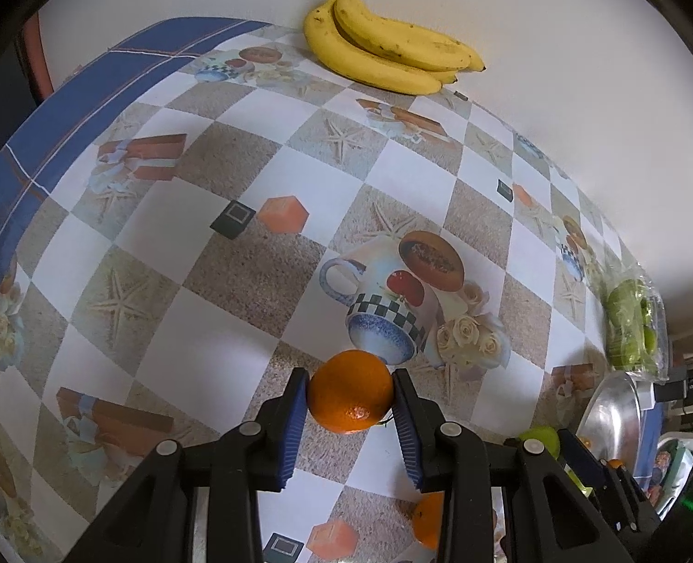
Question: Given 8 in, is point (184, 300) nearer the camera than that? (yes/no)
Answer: Yes.

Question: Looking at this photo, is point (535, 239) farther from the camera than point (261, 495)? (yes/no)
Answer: Yes.

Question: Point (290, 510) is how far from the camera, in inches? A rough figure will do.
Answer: 5 in.

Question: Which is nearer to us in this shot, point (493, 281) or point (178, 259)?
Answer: Point (178, 259).

